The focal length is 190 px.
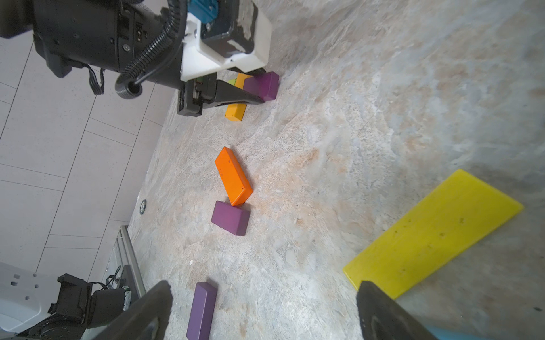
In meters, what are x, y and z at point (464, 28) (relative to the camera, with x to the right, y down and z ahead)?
(0.140, -0.099, 0.133)

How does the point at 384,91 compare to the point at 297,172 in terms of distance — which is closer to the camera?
the point at 384,91

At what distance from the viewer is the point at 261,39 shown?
160mm

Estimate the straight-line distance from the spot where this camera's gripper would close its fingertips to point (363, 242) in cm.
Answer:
9.0

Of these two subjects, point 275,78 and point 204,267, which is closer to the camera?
point 275,78

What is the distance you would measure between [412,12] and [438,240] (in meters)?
0.174

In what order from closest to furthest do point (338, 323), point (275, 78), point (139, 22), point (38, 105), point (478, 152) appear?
point (478, 152)
point (338, 323)
point (139, 22)
point (275, 78)
point (38, 105)

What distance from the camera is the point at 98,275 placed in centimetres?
66.7

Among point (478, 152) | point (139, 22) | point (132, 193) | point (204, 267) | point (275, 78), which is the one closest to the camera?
point (478, 152)

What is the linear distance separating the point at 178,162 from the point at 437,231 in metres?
0.457

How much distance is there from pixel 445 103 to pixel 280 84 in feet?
0.591

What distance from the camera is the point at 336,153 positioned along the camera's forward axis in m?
0.178

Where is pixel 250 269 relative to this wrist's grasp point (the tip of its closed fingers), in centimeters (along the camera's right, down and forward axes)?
(-1.6, 4.4, 12.1)

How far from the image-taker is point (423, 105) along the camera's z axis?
13.9 cm

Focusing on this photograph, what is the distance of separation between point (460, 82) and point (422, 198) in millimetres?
78

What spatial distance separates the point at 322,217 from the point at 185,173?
1.065 feet

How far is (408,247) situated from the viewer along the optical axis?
4.54 inches

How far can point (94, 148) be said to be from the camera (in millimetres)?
585

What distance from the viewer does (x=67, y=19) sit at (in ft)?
0.539

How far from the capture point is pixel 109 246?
2.194 feet

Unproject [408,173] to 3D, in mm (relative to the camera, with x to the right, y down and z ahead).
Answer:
(103, -4, 135)

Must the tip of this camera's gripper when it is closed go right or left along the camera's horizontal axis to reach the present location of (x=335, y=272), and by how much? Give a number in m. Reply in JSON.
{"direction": "right", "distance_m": 0.057}

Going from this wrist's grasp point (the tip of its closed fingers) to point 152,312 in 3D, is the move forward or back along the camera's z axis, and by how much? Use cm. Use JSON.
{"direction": "back", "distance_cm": 1.9}

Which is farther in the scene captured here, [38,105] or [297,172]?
[38,105]

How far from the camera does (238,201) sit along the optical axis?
0.244 m

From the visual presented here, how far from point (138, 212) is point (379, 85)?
2.152ft

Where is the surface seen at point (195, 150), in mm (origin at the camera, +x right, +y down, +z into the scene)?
(-142, -56, 398)
